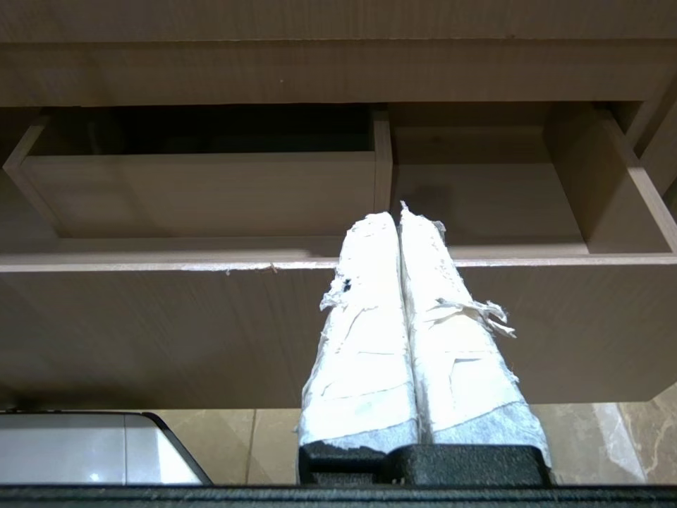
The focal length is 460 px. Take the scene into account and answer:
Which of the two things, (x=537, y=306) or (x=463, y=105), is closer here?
(x=537, y=306)

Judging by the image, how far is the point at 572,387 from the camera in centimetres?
46.4

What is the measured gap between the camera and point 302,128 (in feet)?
2.281

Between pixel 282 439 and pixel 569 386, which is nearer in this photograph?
pixel 569 386

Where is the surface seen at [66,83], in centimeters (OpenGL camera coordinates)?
(-27.5, 17.3, -46.6)

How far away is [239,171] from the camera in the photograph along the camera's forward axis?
0.522 meters

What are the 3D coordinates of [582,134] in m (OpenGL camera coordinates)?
(0.314, 0.153, -0.563)

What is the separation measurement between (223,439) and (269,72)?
21.74 inches

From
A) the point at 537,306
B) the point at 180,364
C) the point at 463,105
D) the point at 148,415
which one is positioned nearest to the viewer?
the point at 537,306

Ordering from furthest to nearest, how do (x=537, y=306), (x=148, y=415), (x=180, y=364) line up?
1. (x=148, y=415)
2. (x=180, y=364)
3. (x=537, y=306)

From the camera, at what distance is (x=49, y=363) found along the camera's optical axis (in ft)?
1.369

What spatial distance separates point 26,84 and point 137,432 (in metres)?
0.374

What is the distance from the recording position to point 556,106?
0.640 m

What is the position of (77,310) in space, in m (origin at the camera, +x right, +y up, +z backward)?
(-0.192, -0.042, -0.339)

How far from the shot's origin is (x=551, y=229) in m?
0.585

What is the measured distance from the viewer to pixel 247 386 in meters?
0.462

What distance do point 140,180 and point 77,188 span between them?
7.7 cm

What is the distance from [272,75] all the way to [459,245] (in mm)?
304

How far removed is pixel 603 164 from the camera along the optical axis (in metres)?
0.518

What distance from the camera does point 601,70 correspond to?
44.1cm

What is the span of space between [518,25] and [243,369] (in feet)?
1.336

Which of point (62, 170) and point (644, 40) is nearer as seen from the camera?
point (644, 40)

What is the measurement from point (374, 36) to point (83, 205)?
1.308 feet
